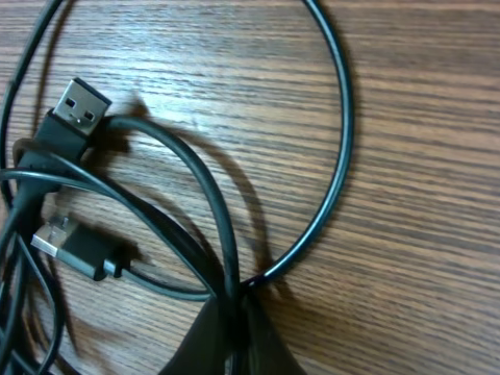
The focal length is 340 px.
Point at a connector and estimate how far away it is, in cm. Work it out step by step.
Position in the image: (75, 244)
Opposite edges: (71, 266), (90, 228)
Apparent size = sqrt((90 - 71)^2 + (266 - 228)^2) = 42 px
Real size ≈ 1.3 cm
Depth = focal length * real size / apparent size = 340 * 1.3 / 42 = 10.5 cm
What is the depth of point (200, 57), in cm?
10.0
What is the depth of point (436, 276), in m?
0.082
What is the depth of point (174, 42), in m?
0.102
